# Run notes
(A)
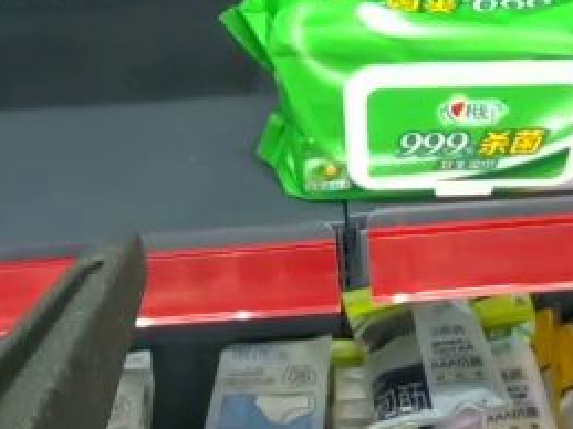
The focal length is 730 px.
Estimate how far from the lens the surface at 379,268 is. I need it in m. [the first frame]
Seen from the camera, the surface at 379,268 lies at a depth of 0.309 metres.
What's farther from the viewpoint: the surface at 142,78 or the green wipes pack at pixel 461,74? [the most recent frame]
Checking the surface at 142,78 against the green wipes pack at pixel 461,74, the farther from the camera turns out to be the surface at 142,78.
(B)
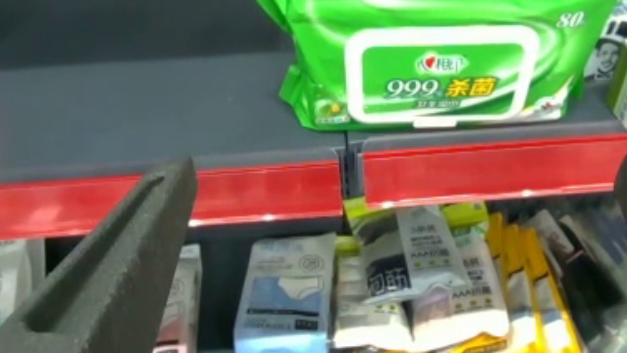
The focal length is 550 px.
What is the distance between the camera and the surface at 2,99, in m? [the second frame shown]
The camera depth at the surface at 2,99 is 0.426 metres.
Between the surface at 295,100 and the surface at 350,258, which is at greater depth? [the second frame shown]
In terms of distance to the camera, between the surface at 295,100 and the surface at 350,258 the larger belongs to the surface at 350,258.
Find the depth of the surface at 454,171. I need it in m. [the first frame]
The camera sees the surface at 454,171 at a depth of 0.299 metres.
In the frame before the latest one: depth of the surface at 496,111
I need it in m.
From the lens, the surface at 496,111 is about 0.277 metres away.
